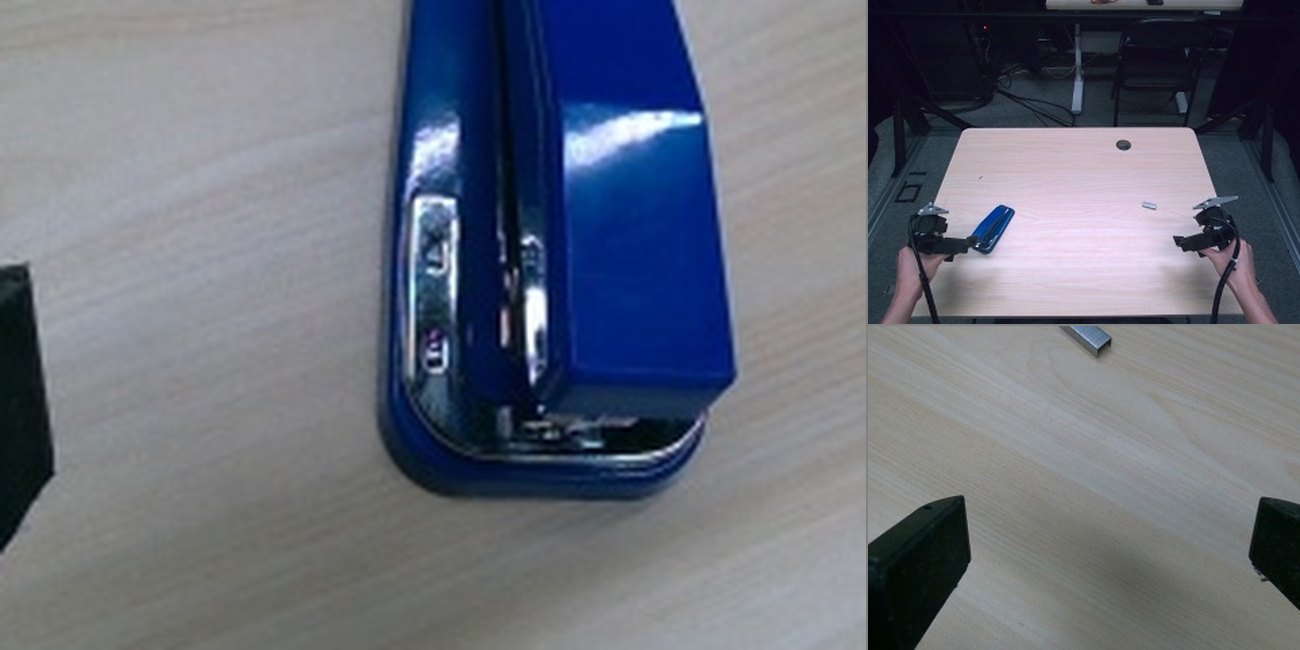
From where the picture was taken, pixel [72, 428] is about 0.154 metres away.
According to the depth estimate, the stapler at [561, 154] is 0.124 metres from the camera.
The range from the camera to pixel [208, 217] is 0.169 metres.
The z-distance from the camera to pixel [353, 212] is 0.173 metres.
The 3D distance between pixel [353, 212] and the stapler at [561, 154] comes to 0.059 metres.
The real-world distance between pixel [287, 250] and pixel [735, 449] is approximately 0.092 metres.
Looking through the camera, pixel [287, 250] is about 0.169 metres away.
